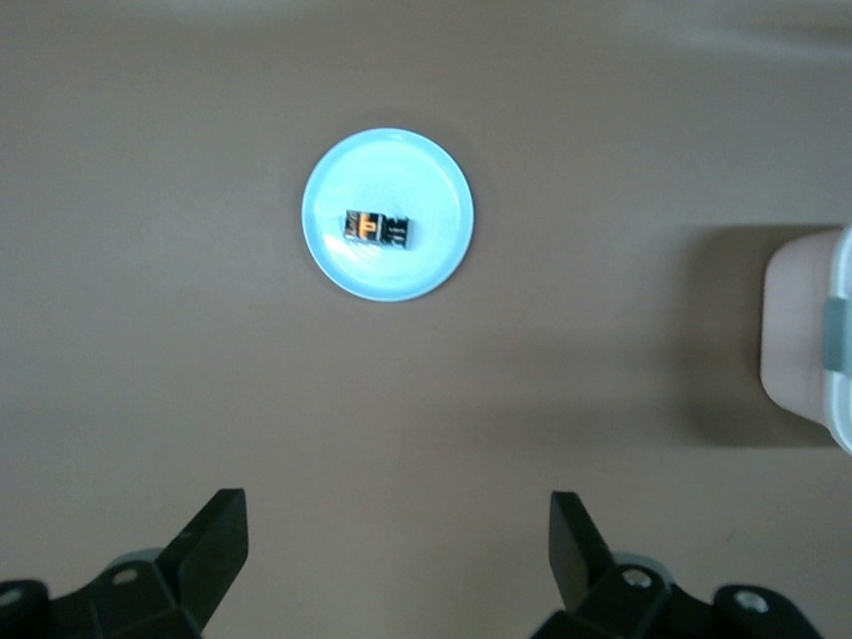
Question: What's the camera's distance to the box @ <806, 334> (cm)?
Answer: 49.8 cm

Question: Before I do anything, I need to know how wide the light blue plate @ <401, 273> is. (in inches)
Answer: 7.5 in

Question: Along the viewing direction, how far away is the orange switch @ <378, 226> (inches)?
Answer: 21.4 in

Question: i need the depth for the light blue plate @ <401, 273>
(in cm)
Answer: 58.2 cm

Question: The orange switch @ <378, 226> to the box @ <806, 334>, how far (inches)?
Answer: 17.2 in

